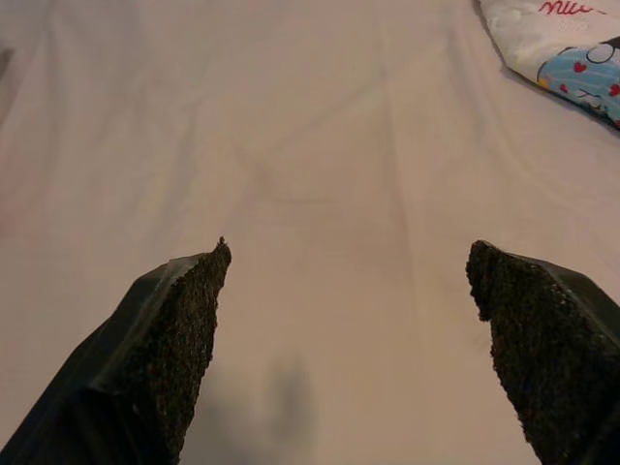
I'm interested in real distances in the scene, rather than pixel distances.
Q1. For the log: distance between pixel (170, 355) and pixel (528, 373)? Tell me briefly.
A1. Pixel (170, 355) and pixel (528, 373) sit about 70 mm from each other.

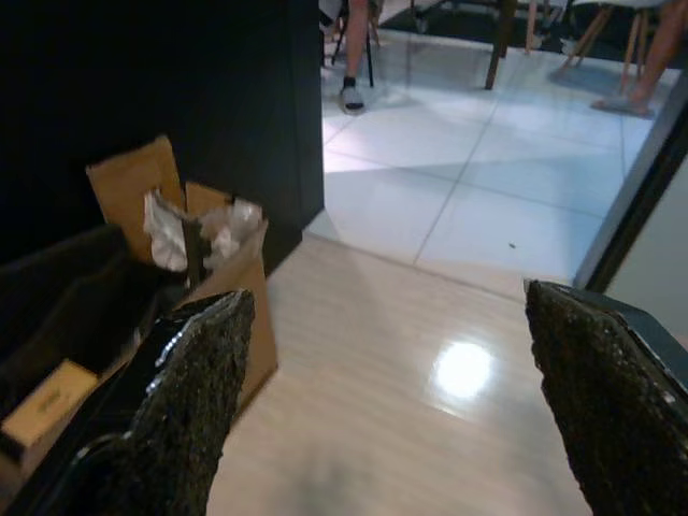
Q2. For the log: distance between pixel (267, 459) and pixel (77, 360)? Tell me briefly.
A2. Pixel (267, 459) and pixel (77, 360) sit about 406 mm from each other.

